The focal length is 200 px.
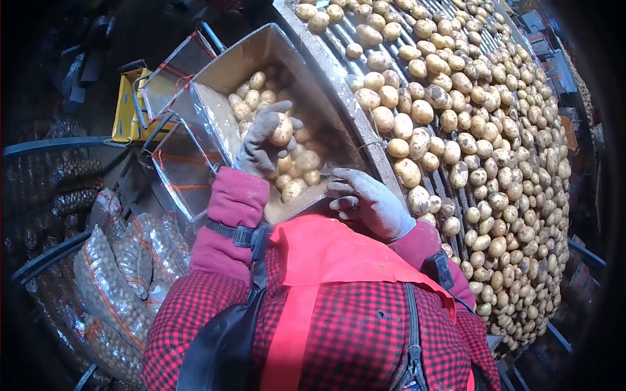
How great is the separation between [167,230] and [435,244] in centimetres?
126.6

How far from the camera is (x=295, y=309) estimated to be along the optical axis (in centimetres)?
14.5

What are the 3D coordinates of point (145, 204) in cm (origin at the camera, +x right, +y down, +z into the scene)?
(-121.4, 5.0, 114.0)

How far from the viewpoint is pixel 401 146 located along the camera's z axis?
33.3 cm

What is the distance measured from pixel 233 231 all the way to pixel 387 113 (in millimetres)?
346

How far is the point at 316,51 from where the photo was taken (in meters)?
0.31

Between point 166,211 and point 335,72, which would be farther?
point 166,211

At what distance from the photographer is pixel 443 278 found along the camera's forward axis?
0.24 metres

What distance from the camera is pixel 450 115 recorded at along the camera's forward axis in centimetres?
31.9

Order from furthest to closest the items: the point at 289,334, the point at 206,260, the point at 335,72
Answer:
the point at 335,72 > the point at 206,260 > the point at 289,334

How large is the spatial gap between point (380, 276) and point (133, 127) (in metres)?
0.83

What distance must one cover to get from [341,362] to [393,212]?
0.807 ft

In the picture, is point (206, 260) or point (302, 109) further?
point (302, 109)

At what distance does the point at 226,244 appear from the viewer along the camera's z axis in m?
0.29

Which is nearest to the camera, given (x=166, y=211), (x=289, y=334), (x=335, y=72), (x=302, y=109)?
(x=289, y=334)

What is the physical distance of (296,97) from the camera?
19.89 inches

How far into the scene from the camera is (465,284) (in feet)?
0.85

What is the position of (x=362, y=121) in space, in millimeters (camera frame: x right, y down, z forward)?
(95, -134, 324)

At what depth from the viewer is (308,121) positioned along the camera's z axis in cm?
49.8

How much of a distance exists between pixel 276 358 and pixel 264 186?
0.26m

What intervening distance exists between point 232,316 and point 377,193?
265 millimetres

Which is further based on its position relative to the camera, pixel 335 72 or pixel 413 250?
pixel 335 72

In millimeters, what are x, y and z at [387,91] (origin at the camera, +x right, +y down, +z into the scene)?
(153, -206, 325)
